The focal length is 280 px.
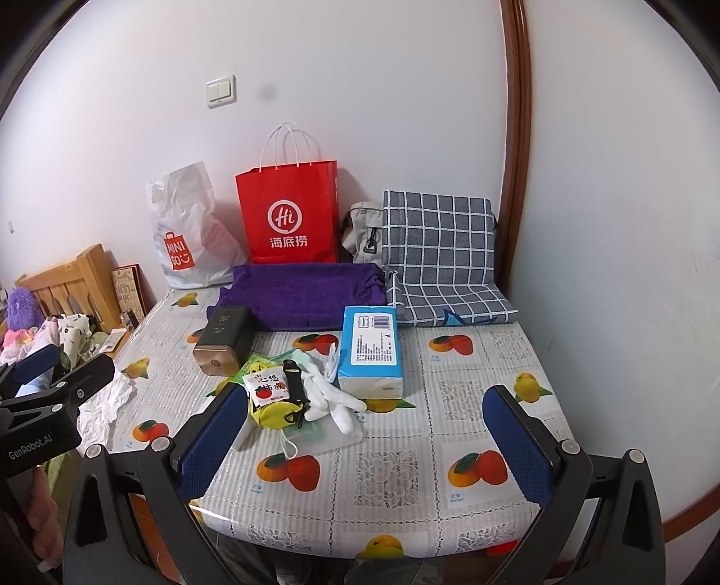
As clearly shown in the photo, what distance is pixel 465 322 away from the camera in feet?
1.69

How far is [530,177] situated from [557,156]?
131 millimetres

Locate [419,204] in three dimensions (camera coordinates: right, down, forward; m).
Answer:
(0.119, -0.228, 0.584)

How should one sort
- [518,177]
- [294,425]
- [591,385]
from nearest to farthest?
[294,425]
[591,385]
[518,177]

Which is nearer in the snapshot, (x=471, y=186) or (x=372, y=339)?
(x=372, y=339)

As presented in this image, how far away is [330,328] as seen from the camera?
20.11 inches

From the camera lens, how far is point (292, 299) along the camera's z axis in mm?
596

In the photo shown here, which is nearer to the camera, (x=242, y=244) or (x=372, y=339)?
(x=372, y=339)

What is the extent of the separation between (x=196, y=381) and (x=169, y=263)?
1.225 feet

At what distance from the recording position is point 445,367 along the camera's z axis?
440mm

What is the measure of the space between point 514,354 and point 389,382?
25.8 centimetres

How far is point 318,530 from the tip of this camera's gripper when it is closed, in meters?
0.25

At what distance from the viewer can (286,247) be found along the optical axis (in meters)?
0.66

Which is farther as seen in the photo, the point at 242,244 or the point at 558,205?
the point at 242,244

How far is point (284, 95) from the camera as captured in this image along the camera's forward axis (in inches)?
21.15

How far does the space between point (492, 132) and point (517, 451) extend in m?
0.80

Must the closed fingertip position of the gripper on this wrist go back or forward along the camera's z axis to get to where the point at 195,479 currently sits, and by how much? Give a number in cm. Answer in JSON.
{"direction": "back", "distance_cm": 7.0}

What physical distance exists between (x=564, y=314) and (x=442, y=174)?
1.565 feet

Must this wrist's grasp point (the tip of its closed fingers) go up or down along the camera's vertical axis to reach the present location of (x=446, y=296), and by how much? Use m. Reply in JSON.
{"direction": "up", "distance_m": 0.057}

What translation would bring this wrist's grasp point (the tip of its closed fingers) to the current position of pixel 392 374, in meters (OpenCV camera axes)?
(0.034, 0.055, 0.236)

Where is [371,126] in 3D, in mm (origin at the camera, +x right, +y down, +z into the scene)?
(12, -458, 601)

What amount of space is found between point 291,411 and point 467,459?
9.42 inches

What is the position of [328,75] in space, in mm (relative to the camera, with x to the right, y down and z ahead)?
(-95, -580, 514)

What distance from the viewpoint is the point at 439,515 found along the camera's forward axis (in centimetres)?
24.6

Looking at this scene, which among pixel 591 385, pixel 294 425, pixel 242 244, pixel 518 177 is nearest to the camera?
pixel 294 425

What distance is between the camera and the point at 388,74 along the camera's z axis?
51.7 cm

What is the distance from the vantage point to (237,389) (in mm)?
97
